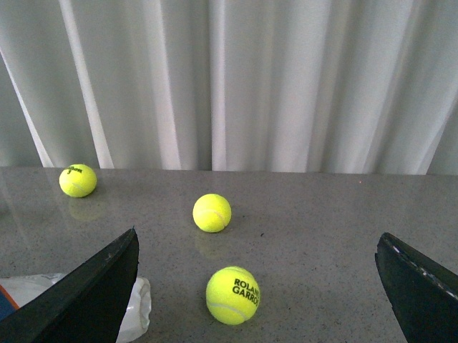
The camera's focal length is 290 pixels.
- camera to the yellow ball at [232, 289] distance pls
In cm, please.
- Roughly 33.2 centimeters.
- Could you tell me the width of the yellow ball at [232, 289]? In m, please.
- I'd put it at 0.065 meters.
